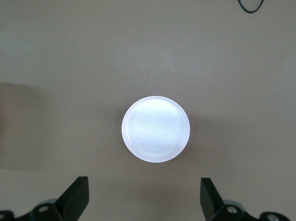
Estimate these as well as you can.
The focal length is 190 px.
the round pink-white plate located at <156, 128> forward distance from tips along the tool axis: 36.4 centimetres
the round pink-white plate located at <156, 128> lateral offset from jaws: right: 0.6 centimetres
